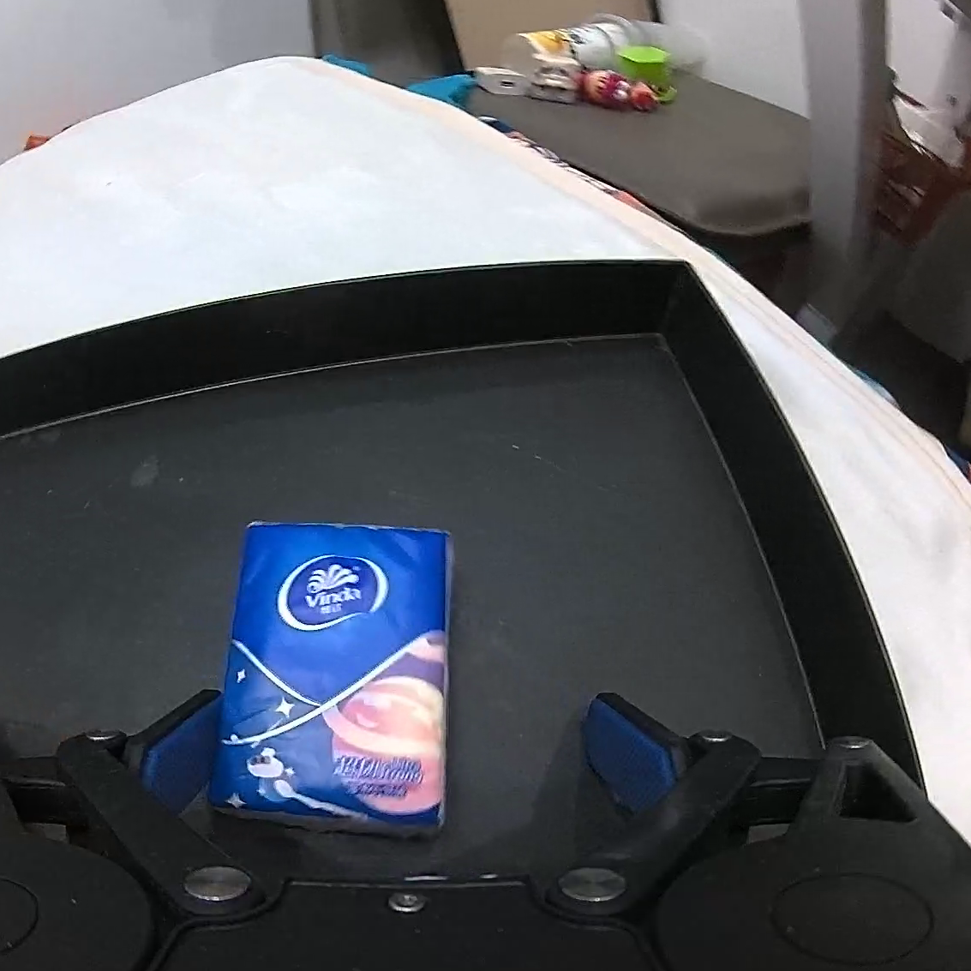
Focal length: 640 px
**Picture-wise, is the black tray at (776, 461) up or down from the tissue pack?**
Up.

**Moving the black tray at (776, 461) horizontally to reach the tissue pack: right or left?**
Left.

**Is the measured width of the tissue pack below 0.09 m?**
Yes.

